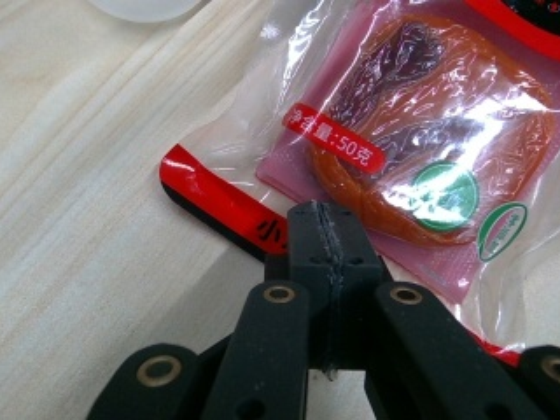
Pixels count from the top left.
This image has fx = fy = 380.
<question>the depth at the round green sticker?</question>
<answer>Somewhere near 11.0 cm.</answer>
<question>Quick check: width of the round green sticker?</question>
<answer>About 2.0 cm, judging by the image.</answer>
